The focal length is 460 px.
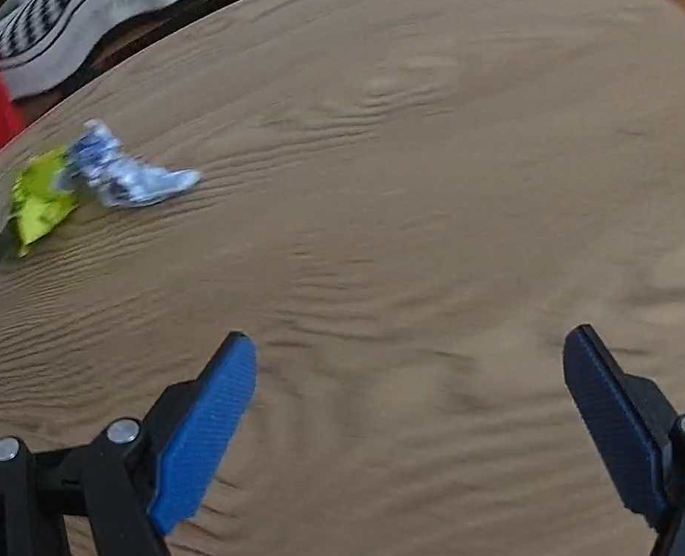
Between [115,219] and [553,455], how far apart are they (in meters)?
0.28

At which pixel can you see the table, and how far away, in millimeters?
[446, 176], 202 millimeters

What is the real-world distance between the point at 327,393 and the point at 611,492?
0.369 feet

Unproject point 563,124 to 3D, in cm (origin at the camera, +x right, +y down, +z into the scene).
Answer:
(10.5, -7.2, 19.1)

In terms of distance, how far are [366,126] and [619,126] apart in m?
0.13

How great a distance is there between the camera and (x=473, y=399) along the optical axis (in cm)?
15.7

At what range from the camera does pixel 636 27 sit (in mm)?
199

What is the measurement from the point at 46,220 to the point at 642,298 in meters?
0.36

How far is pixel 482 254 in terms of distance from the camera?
18.0 centimetres

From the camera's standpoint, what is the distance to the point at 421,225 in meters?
0.20

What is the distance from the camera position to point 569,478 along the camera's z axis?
5.18 inches

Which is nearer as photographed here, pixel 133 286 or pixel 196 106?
pixel 133 286

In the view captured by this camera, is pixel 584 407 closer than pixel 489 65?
Yes

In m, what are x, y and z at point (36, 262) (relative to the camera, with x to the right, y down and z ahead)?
(-0.244, -0.003, 0.302)

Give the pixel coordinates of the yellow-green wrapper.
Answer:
(37, 199)

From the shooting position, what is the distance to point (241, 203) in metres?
0.24

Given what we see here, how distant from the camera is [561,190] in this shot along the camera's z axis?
0.583 feet

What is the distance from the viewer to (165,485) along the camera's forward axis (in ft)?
0.23

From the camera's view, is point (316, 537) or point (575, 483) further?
point (316, 537)
